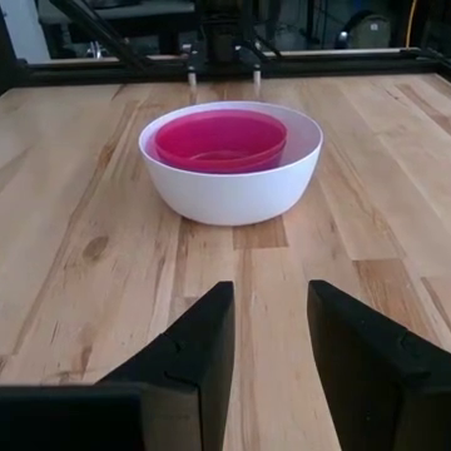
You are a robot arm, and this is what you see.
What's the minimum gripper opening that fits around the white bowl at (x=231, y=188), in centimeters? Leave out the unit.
13.8
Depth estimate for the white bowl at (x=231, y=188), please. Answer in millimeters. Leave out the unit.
311
